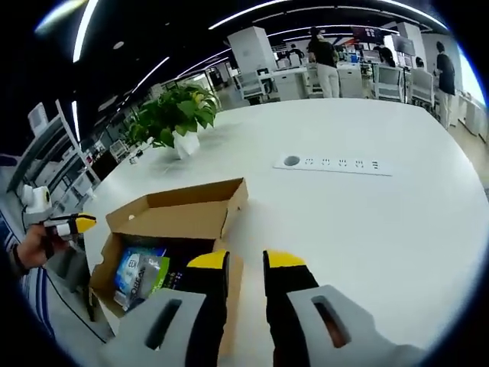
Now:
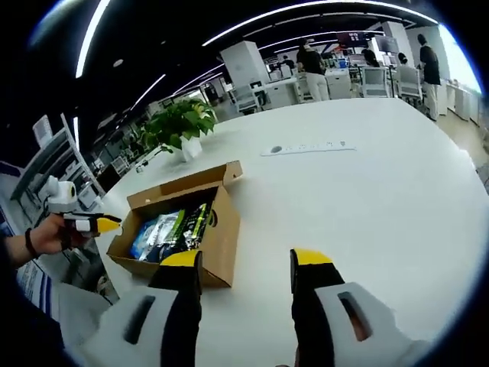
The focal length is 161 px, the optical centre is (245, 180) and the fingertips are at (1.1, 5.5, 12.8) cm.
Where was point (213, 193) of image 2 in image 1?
[207, 245]
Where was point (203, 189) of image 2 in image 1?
[192, 235]
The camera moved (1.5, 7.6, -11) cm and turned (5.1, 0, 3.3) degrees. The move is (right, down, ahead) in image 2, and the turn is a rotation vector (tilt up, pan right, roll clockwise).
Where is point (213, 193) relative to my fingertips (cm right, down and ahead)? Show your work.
Match in image 1: (207, 245)
Lens distortion: small
Corrected for the turn = (207, 245) rotated by (-5.1, 0, -3.3) degrees = (210, 265)
Disparity in y = 265 - 193 = 72 px
Pixels from centre = 265 - 180 = 85 px
Depth = (focal length × move down - pixels from centre × move ahead) / disparity = (161 × 7.6 - 85 × (-11)) / 72 = (1223.6 - (-935)) / 72 = 2158.6 / 72 = 30.0 cm
Right of the camera = (x - centre x) × depth / focal length = (213 - 245) × 30.0 / 161 = -6.0 cm
Down from the camera = (y - centre y) × depth / focal length = (193 - 180) × 30.0 / 161 = 2.4 cm
Offset = (right, down, depth) - fingertips = (-6.0, 2.4, 30.0) - (1.1, 5.5, 12.8) = (-7.1, -3.1, 17.2) cm
If I closed now, would that point be between the fingertips? no
